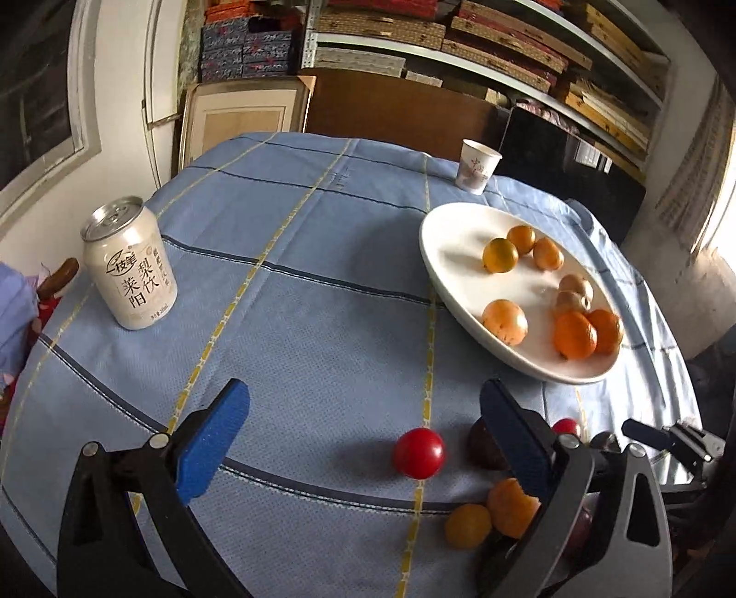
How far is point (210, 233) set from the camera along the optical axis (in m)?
0.260

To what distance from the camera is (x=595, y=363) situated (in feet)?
0.652

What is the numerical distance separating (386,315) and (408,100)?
1.171m

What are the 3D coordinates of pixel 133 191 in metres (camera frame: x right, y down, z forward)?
(-1.072, -0.519, 0.911)

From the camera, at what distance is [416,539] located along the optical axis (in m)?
0.118

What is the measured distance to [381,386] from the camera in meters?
0.186

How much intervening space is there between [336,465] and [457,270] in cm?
21.3

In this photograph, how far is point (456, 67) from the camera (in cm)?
91.6

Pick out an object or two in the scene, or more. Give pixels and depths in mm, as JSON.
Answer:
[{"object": "small round red tomato", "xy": [419, 453], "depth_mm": 135}, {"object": "blue checked tablecloth", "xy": [295, 322], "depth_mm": 209}, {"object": "dark purple fruit", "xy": [483, 449], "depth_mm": 147}, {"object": "white paper cup", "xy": [477, 167], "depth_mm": 411}, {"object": "small yellow-orange fruit", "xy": [468, 526], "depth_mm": 109}]

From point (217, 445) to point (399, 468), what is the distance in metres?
0.100

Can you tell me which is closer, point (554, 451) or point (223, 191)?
point (554, 451)

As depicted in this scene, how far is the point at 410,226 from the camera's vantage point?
1.070 ft

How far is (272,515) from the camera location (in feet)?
0.384

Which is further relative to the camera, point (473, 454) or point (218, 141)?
point (218, 141)

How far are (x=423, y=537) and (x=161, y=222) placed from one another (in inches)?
14.74

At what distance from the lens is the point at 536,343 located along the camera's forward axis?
0.225 metres

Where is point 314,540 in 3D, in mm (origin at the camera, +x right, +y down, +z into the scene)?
(-27, 128, 111)

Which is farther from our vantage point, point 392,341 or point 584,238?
point 584,238
